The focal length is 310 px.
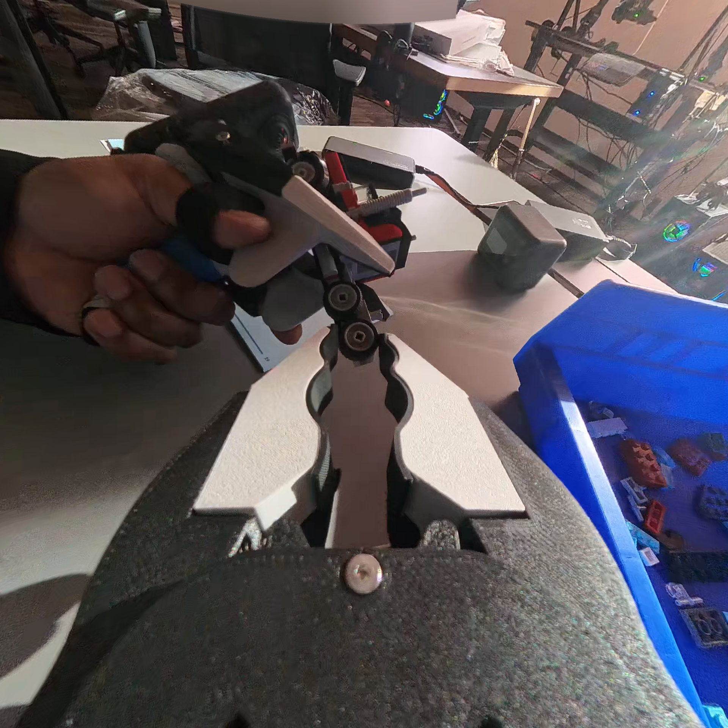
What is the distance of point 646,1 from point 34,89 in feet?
11.04

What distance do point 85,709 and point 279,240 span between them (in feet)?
0.50

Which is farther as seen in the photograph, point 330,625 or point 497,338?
point 497,338

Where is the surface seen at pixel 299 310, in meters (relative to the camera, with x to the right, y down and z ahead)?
(-0.042, -0.035, 0.199)

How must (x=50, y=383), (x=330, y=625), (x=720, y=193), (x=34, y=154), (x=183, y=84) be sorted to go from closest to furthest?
(x=330, y=625), (x=50, y=383), (x=34, y=154), (x=183, y=84), (x=720, y=193)

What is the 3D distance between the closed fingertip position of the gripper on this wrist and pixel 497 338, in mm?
184

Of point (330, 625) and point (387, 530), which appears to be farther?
point (387, 530)

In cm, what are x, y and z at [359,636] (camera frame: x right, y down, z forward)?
(-0.1, 3.9, 4.4)

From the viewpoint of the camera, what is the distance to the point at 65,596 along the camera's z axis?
0.430 ft

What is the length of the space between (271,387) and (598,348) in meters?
0.23

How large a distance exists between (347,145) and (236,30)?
1.01 metres

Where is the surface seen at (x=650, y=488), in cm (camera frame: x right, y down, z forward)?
(20.5, 8.9, 21.9)

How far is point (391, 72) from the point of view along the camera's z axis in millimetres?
1010

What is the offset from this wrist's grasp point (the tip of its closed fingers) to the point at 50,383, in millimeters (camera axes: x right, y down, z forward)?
(-184, 27, 28)

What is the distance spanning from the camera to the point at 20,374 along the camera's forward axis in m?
0.18

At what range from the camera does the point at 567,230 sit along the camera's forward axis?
395mm

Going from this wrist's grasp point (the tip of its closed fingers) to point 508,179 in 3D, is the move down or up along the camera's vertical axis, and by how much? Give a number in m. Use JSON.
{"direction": "up", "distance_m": 0.309}

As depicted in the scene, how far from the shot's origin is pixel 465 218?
0.42 metres

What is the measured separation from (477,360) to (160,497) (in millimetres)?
246

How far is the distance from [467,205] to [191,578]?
50.4 centimetres

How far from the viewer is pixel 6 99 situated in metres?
1.91

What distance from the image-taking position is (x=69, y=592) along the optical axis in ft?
0.43

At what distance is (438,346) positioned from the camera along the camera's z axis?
26.5cm

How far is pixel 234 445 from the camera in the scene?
0.08 meters

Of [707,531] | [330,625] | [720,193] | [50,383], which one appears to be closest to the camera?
[330,625]

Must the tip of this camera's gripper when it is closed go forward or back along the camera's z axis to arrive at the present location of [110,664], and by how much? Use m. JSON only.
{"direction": "back", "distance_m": 0.112}

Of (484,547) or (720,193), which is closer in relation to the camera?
(484,547)
